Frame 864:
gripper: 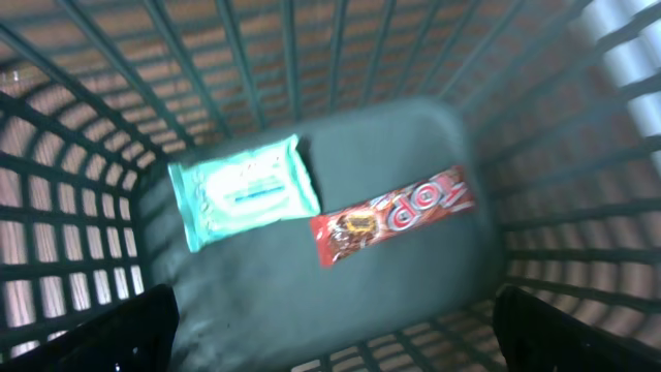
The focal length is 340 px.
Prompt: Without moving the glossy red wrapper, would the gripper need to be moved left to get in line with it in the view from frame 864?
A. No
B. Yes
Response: A

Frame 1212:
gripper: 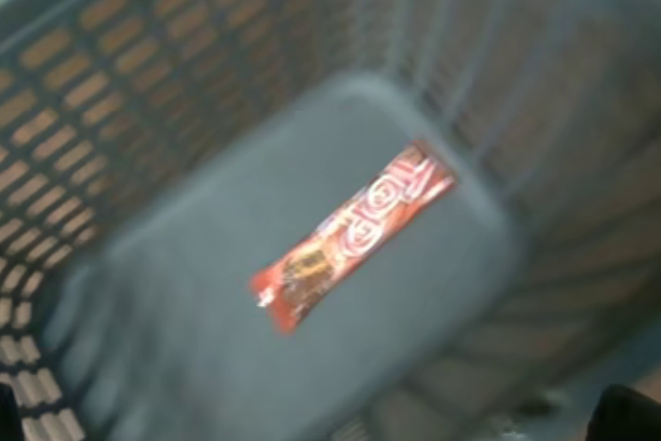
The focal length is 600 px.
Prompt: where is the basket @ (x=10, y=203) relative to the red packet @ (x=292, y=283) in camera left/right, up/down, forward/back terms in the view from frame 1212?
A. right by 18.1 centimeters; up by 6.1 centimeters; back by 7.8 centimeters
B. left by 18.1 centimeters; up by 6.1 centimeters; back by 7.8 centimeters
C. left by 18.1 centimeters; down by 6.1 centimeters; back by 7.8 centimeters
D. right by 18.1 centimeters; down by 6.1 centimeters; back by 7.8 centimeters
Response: B

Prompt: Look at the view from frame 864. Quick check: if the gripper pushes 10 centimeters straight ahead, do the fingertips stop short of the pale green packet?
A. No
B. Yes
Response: B

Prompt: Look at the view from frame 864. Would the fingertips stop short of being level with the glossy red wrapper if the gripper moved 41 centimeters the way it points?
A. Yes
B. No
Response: B

